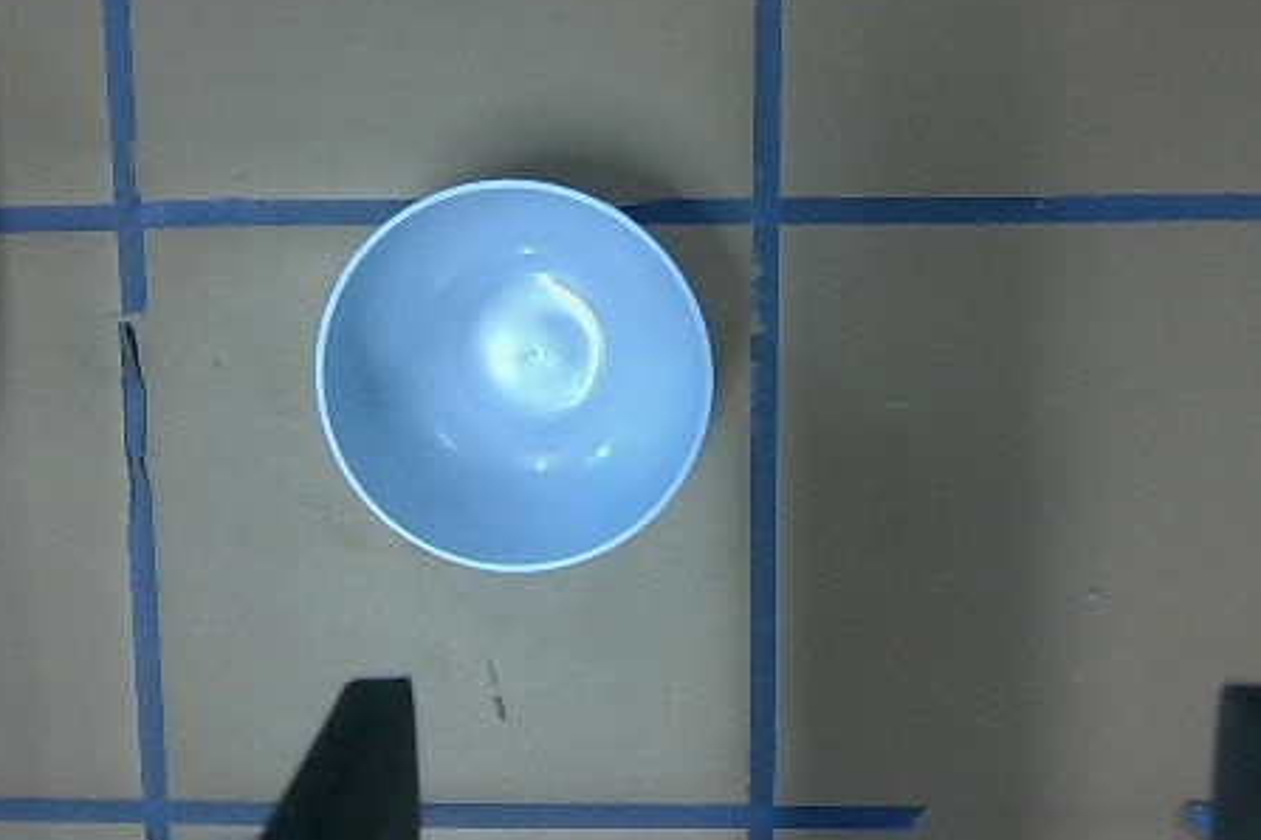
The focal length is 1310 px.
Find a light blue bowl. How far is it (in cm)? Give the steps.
Location: (512, 353)
Endpoints: (373, 235), (653, 514)
Apparent span = √((653 - 373)² + (514 - 235)²) = 395 px
Actual span ≈ 13.8 cm
Distance from the camera = focal length · actual span / apparent span = 1310 · 13.8 / 395 = 45.8 cm
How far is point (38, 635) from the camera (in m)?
0.53
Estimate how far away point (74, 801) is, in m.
0.53
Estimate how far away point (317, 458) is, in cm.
51.4
